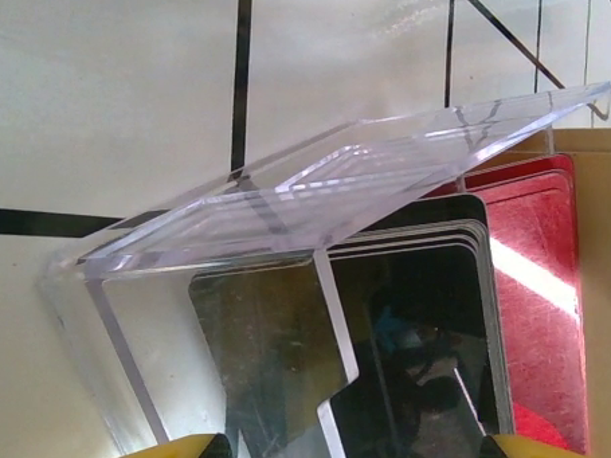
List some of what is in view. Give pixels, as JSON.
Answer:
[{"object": "credit cards", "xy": [537, 304]}]

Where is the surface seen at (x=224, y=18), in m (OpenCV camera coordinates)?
(-0.017, -0.045, 0.118)

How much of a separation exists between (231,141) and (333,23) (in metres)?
0.051

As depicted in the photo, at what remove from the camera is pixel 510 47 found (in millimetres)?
246

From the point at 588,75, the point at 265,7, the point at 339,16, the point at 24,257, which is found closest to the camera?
the point at 24,257

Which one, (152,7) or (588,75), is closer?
(152,7)

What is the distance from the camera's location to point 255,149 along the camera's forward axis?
12.5 cm

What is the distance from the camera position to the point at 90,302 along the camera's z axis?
0.315 ft

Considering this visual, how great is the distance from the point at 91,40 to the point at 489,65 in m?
0.179

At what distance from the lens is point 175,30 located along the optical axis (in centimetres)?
10.9

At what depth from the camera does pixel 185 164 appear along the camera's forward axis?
4.37 inches

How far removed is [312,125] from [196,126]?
0.037m

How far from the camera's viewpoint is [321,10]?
0.142m

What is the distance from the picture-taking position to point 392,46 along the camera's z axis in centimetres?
16.9

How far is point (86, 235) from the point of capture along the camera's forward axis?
9.6 cm

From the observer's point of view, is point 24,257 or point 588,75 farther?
point 588,75

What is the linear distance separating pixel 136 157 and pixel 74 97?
0.014 m

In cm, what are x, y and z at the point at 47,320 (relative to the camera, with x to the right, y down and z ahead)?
(-4.3, 1.5, 9.0)
